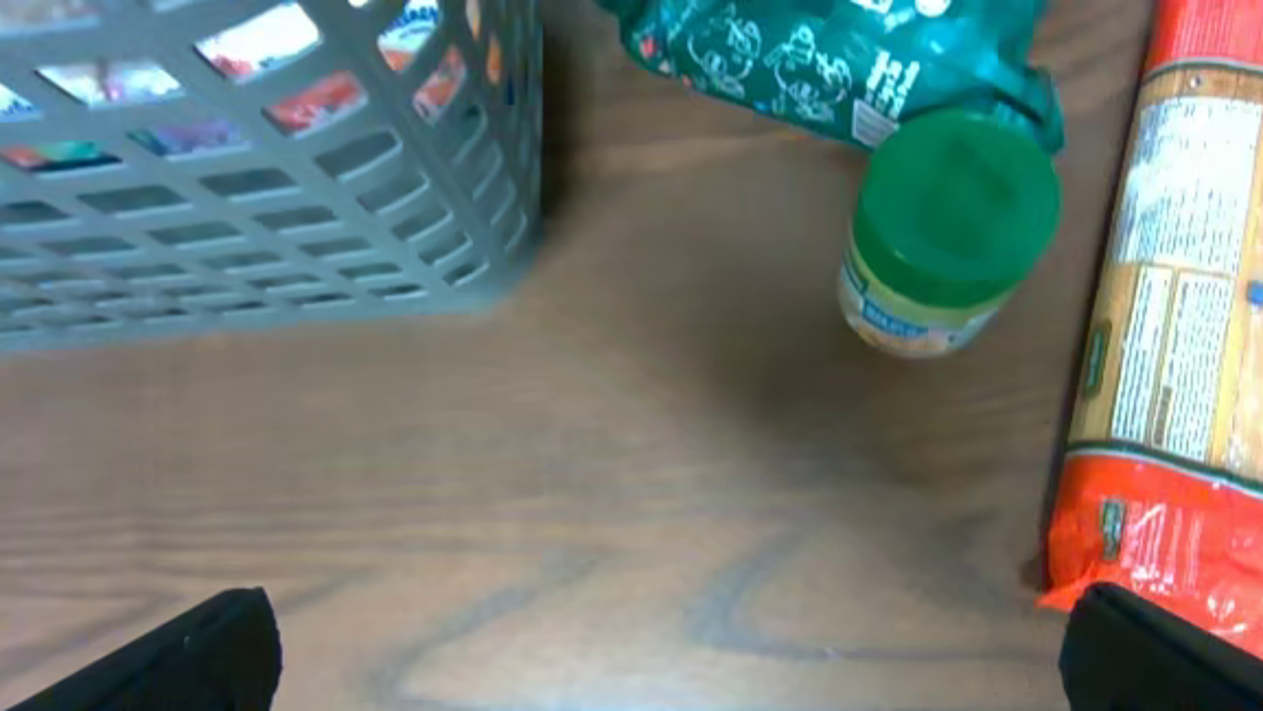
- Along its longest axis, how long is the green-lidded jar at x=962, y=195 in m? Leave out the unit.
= 0.095
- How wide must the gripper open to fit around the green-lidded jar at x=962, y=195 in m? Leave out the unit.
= 0.060
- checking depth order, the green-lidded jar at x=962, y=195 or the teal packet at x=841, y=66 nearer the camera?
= green-lidded jar
